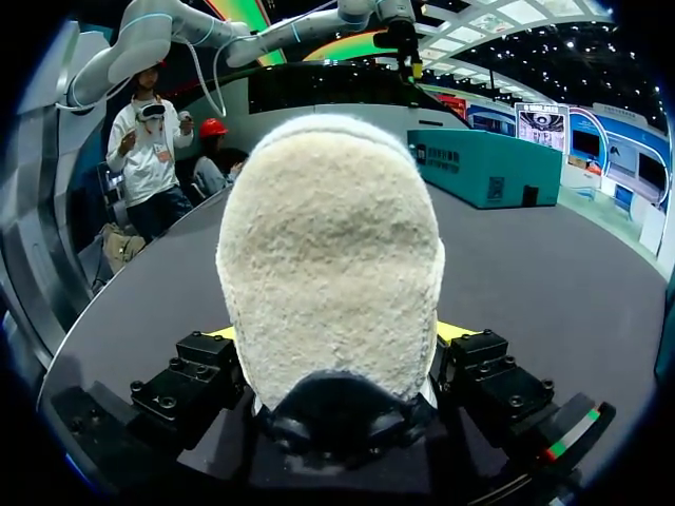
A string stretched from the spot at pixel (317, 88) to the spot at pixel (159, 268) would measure 100.4 in.
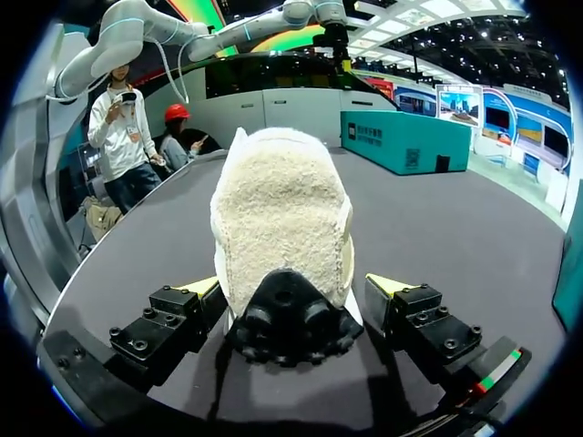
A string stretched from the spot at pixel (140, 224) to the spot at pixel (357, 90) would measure 116.2 in.
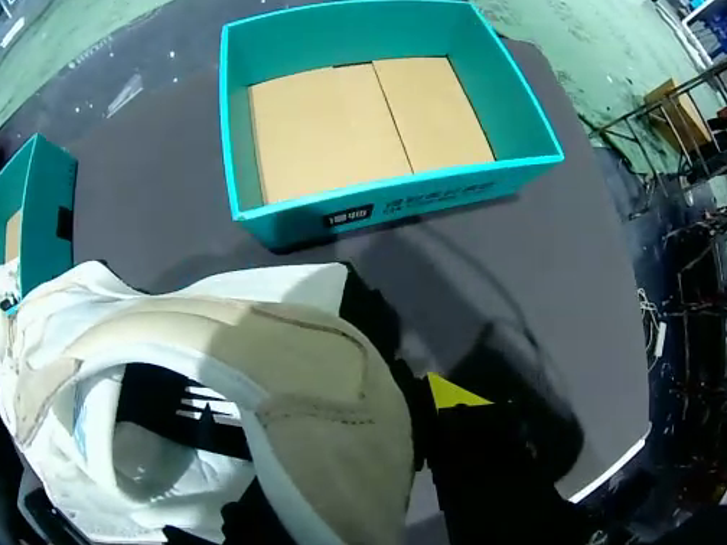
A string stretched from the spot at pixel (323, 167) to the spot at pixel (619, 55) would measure 131.4 in.
